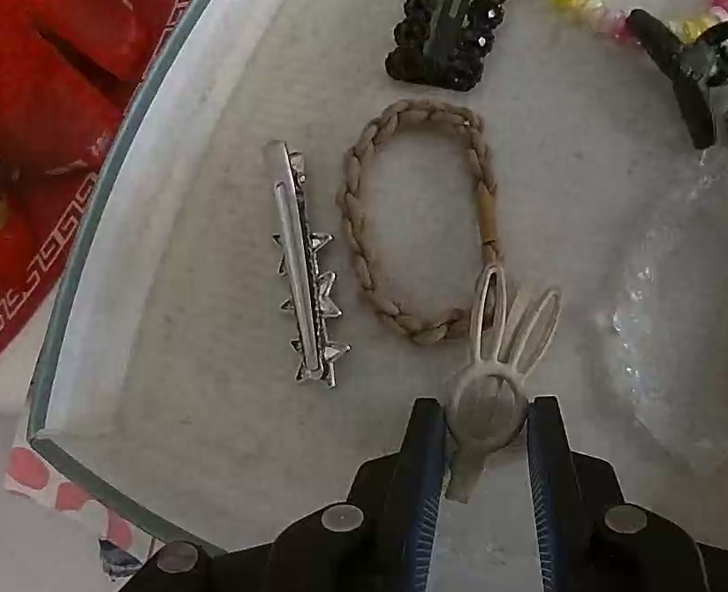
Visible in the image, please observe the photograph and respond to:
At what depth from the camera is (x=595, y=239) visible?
0.415 feet

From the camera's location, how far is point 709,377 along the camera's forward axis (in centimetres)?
11.5

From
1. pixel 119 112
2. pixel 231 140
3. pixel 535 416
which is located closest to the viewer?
pixel 535 416

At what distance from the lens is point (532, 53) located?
139 mm

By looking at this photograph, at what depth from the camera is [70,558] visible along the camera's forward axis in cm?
43.5

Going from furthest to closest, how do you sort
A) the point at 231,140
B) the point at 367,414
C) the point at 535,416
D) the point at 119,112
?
the point at 119,112 → the point at 231,140 → the point at 367,414 → the point at 535,416

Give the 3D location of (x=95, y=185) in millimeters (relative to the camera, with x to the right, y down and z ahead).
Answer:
(-69, -26, 124)

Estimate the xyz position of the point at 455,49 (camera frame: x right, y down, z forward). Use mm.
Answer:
(23, -67, 137)

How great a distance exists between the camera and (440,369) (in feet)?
0.424

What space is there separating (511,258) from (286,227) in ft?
0.189

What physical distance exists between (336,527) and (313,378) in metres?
0.059

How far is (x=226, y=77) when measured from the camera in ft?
0.505

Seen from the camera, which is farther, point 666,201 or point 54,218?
point 54,218

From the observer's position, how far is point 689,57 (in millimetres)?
115

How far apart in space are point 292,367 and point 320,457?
0.023 m

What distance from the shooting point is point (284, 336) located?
0.139 meters

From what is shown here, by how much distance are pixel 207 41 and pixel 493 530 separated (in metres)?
0.150

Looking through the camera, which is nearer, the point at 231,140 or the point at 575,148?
the point at 575,148

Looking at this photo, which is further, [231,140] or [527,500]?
[231,140]

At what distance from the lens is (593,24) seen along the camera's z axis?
0.135 metres

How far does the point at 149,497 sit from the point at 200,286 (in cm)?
5.8

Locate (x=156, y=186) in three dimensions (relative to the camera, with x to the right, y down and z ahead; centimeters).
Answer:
(-5.9, -2.9, 14.3)
